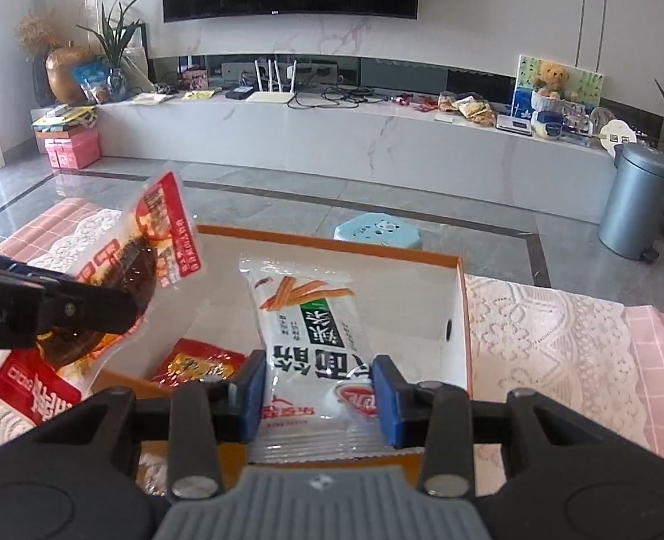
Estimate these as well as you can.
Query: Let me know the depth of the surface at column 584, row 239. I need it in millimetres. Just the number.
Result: 1426
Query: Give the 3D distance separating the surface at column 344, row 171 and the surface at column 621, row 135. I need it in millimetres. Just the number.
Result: 1156
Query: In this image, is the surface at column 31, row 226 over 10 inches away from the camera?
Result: Yes.
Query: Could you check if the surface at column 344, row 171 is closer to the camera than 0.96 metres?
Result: No.
